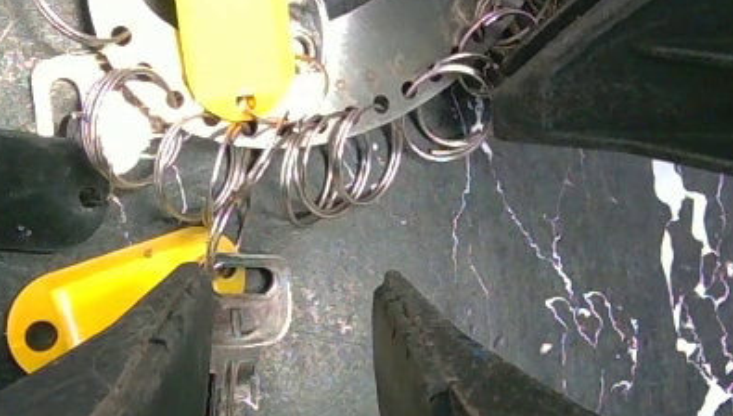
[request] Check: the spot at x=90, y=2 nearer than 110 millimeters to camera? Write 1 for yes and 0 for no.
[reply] 0
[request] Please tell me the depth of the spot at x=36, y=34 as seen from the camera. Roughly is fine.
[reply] 15 centimeters
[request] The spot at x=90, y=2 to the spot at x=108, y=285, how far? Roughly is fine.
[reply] 5 centimeters
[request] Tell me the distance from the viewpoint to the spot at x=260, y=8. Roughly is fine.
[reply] 16 centimeters
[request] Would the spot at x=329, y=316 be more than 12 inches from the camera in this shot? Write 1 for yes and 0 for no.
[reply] 0
